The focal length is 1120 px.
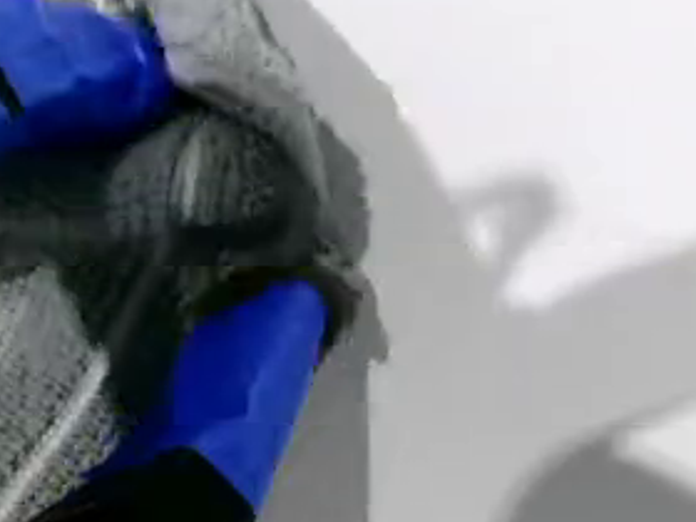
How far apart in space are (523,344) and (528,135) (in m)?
0.031

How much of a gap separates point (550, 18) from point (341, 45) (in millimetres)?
29

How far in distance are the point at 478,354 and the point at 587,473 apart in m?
0.024

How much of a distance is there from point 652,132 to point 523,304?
0.101 feet

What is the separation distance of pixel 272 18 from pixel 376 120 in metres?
0.020

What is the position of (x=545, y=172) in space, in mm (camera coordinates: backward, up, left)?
(-147, 12, -26)

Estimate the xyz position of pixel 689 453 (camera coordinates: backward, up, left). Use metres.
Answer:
(-0.157, -0.027, -0.048)

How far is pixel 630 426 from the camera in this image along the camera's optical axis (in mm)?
158

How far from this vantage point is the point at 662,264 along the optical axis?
14.7 centimetres

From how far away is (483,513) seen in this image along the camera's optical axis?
17.3 centimetres

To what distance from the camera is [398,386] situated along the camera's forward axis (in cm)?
16.9

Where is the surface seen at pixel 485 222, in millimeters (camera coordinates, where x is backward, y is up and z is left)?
(-153, 5, -19)

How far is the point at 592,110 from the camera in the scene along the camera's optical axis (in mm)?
142

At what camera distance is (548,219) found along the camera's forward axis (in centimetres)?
15.0

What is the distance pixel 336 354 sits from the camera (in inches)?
6.71

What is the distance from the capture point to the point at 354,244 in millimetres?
162

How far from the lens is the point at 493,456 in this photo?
6.61 inches

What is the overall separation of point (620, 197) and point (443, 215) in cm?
2.4
